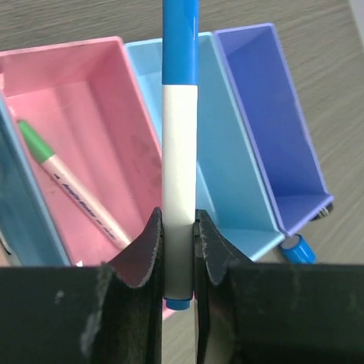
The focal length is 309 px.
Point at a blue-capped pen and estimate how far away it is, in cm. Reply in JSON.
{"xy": [179, 144], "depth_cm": 11.2}
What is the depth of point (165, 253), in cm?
11.8
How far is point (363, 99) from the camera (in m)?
0.470
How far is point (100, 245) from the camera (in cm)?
23.7
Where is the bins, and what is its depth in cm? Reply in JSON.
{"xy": [271, 128], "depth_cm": 30.0}
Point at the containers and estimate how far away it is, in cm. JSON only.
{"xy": [70, 54], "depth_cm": 18.1}
